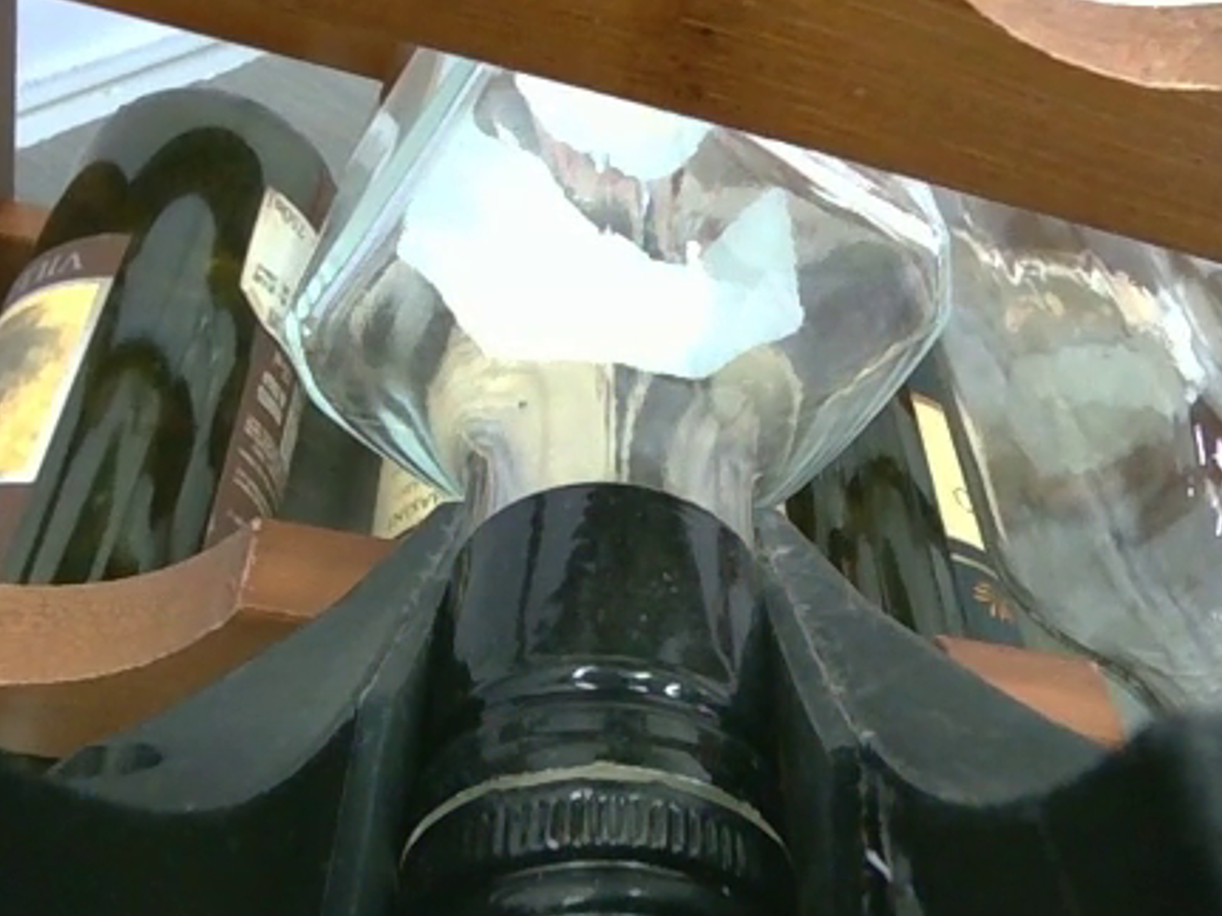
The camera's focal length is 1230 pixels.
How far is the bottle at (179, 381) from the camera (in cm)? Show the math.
Physical size ≈ 7.0 cm
Edge pixels: (6, 300), (296, 437)
Size in pixels = √((296 − 6)² + (437 − 300)²) = 321 px
Distance from the camera = focal length × physical size ÷ size in pixels = 1230 × 7.0 ÷ 321 = 26.8 cm
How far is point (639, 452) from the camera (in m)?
0.121
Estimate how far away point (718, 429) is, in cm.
12.7
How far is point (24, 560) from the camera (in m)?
0.225
